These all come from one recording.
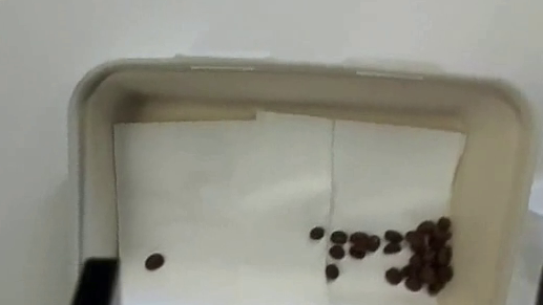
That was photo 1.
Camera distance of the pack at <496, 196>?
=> 43.7 centimetres.
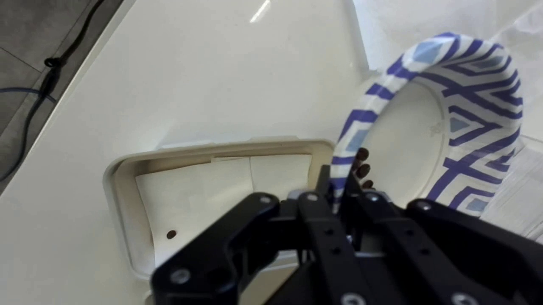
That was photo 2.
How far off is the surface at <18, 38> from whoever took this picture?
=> 98.7 centimetres.
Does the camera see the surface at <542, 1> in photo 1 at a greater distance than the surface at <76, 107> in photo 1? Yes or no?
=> Yes.
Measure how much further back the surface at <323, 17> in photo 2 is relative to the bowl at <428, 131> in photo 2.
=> 12.2 centimetres.
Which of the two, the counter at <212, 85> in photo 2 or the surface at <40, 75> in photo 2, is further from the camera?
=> The surface at <40, 75> in photo 2.
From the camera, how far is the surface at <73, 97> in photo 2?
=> 29.8 centimetres.
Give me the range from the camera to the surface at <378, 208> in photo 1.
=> 45.9 centimetres.
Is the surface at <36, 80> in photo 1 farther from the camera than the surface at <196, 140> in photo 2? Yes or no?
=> Yes.
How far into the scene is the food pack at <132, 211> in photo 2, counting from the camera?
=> 32.8 centimetres.
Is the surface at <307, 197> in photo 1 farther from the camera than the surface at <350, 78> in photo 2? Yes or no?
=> Yes.
